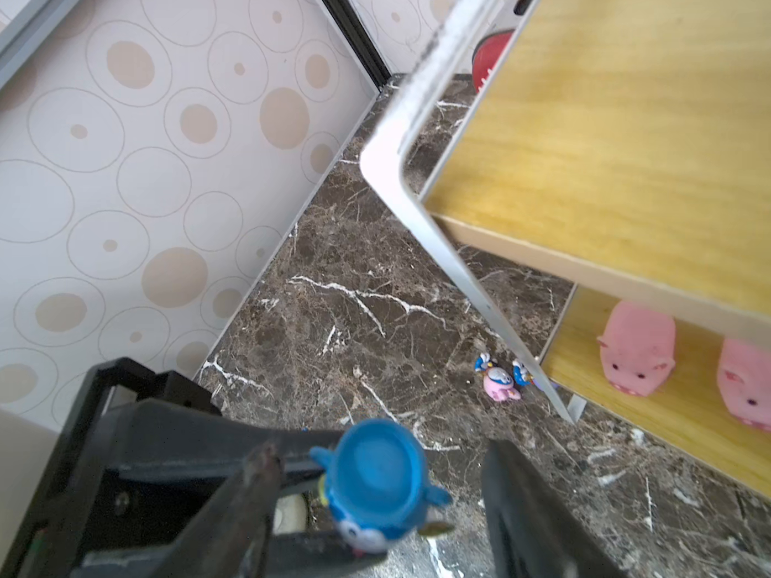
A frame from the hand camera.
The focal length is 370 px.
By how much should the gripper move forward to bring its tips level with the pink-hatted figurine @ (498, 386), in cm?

Approximately 20.8 cm.

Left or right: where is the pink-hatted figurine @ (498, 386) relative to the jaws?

That's right.

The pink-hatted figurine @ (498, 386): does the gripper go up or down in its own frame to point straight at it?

It's down in the gripper's frame.

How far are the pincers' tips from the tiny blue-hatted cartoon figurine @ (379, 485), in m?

I estimate 0.005 m.

